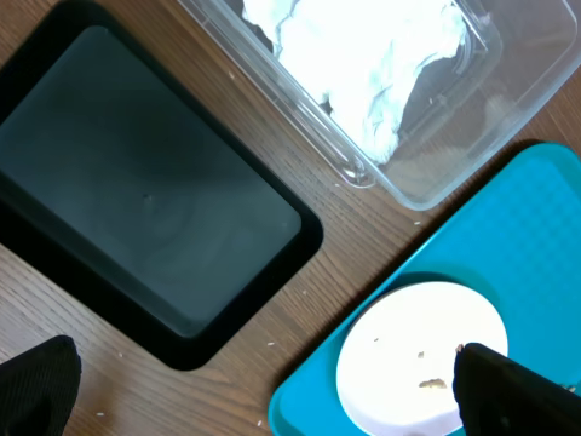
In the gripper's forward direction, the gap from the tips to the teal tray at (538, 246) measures 29.0 centimeters.
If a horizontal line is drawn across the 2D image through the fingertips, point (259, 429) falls below it.
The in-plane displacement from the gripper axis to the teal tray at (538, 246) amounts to 28.5 centimeters to the right and 13.6 centimeters down.
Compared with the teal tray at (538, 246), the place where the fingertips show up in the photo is lower.
